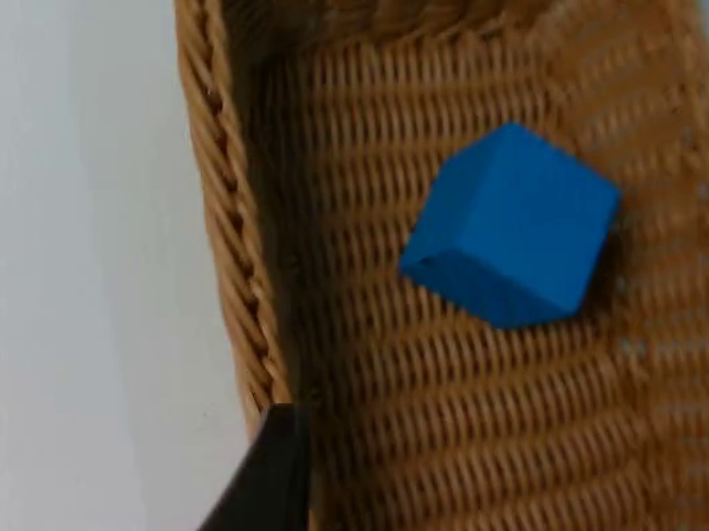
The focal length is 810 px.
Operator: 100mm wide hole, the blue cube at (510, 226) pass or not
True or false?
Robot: True
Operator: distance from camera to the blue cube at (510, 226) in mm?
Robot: ~281mm
